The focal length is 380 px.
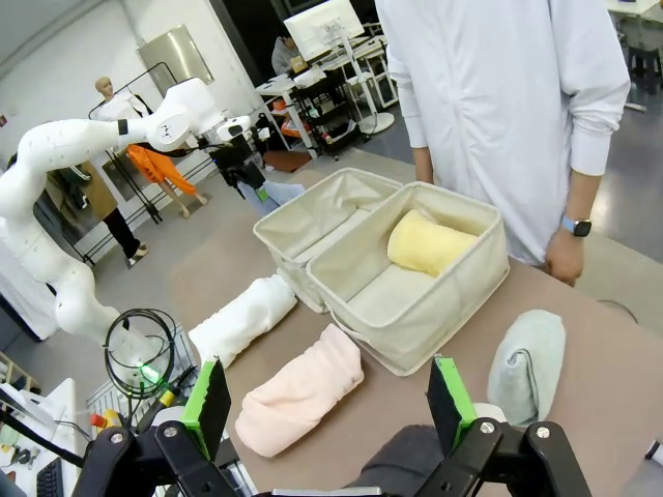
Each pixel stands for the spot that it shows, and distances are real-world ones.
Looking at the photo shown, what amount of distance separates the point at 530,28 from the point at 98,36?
4.536 metres

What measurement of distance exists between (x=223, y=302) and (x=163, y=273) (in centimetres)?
251.1

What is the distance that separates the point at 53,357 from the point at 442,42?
160.49 inches

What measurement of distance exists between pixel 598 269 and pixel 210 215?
3.215 metres

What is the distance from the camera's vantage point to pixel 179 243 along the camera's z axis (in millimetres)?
3368

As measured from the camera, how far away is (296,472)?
510mm

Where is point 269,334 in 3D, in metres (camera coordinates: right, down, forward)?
(-0.127, 0.159, 0.749)

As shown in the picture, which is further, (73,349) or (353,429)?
(73,349)

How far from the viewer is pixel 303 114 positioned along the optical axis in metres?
3.216

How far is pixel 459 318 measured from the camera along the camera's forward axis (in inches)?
22.40

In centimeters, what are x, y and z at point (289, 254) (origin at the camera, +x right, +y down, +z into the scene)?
(-10.0, -0.7, 87.5)

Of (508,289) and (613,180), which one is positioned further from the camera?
(613,180)

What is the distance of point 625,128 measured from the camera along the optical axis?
209.2cm

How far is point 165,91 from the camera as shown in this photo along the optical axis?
146.96 inches

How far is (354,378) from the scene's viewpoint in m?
0.549

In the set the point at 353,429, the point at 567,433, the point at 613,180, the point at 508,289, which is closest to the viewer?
the point at 567,433

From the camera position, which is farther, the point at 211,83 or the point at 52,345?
the point at 211,83

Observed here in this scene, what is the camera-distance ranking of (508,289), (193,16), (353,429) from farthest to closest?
(193,16) > (508,289) > (353,429)

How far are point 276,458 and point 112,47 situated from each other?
452.7cm

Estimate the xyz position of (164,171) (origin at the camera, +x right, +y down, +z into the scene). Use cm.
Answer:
(-175.9, -89.7, 360.0)

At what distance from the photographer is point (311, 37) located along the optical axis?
2.822m

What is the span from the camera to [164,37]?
3441 mm

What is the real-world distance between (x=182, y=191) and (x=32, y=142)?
3.340 m
